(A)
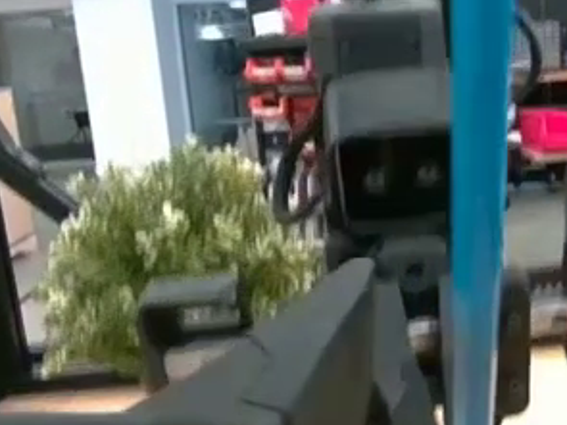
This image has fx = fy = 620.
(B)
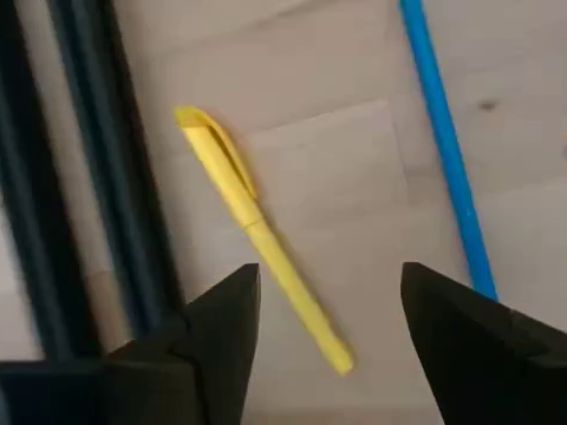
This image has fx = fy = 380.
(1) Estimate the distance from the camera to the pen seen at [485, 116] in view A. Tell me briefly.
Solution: Roughly 0.08 metres.
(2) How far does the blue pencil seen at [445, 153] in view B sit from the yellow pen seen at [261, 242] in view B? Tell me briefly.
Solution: About 0.08 metres.
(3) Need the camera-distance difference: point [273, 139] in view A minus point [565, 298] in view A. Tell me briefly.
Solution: Point [273, 139] in view A sits 2.18 metres further back.
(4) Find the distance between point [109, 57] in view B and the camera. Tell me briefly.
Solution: Close to 0.17 metres.
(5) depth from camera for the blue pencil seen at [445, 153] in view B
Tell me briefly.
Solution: Depth: 0.14 metres.
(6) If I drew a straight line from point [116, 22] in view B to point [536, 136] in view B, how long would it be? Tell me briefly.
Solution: I get 0.18 metres.
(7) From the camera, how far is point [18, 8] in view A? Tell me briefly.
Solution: The depth is 5.24 metres.
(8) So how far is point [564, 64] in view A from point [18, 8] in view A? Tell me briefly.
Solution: Close to 4.19 metres.
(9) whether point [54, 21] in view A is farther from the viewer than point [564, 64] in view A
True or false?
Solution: true
